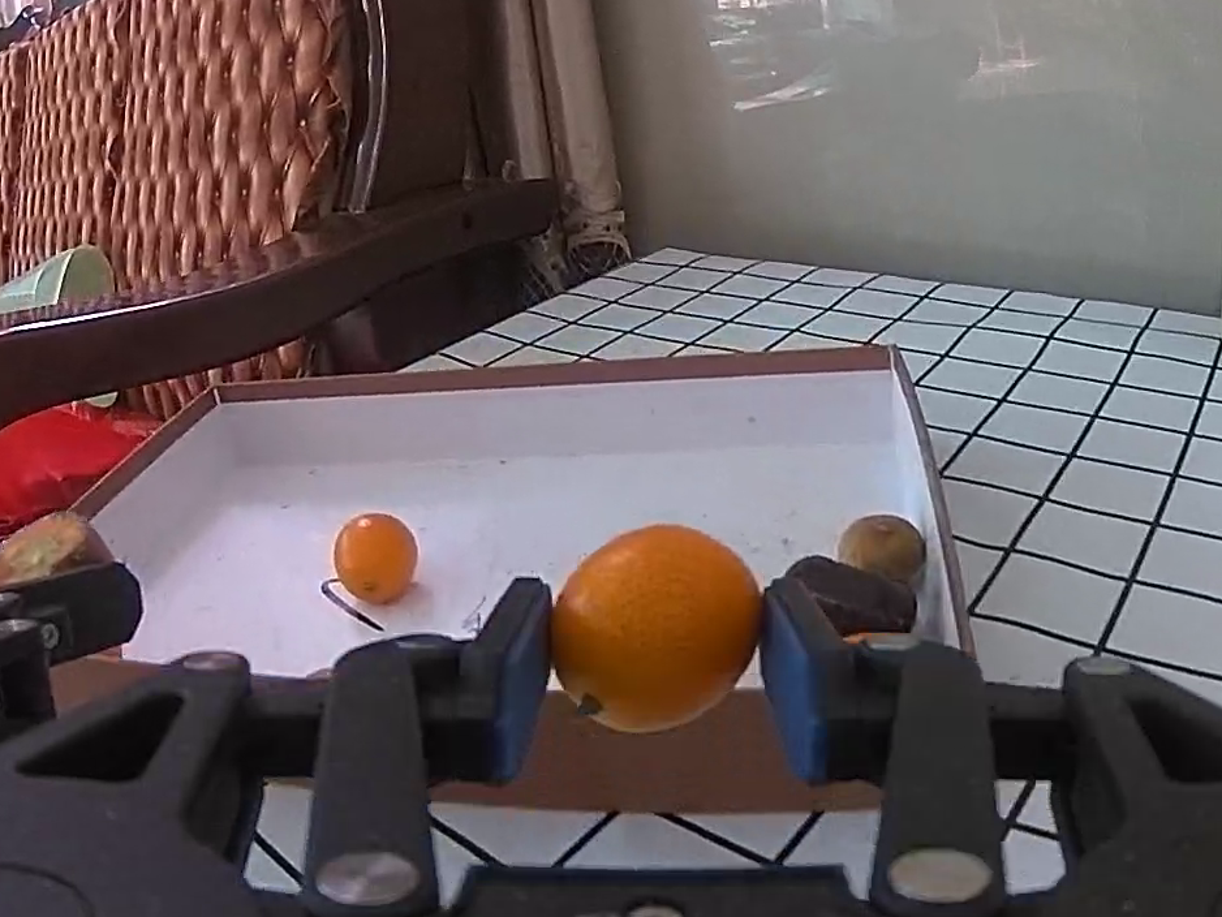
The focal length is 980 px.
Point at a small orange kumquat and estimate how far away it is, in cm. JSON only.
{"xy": [377, 555], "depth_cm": 33.6}
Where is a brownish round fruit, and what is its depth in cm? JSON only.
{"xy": [882, 545], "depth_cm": 30.8}
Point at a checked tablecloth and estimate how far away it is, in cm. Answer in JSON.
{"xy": [1201, 476], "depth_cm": 35.5}
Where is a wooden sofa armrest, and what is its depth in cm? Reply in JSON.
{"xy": [97, 349], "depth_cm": 47.2}
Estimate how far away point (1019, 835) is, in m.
0.214
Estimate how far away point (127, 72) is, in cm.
96.1
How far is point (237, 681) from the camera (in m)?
0.084
